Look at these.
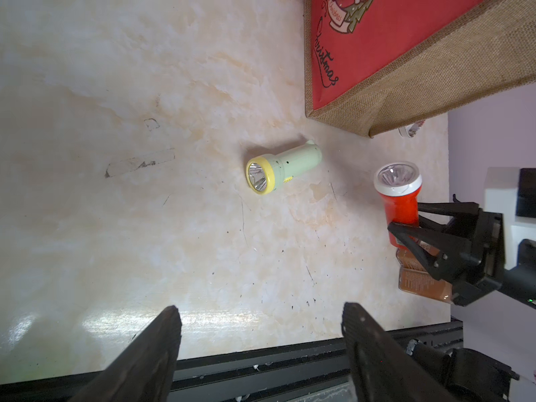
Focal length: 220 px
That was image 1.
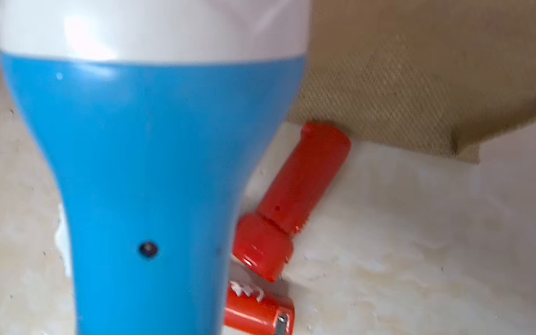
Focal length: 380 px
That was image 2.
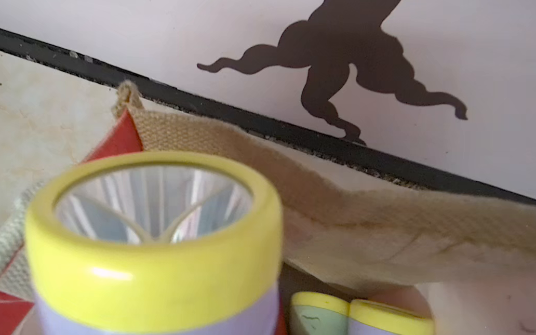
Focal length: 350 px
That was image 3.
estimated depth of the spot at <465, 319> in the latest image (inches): 8.9
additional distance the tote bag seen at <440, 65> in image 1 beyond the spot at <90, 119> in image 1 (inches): 3.6
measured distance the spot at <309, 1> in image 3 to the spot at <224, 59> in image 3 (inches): 4.1
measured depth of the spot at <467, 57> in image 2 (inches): 10.6
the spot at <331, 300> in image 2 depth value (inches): 12.8
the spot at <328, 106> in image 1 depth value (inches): 13.6
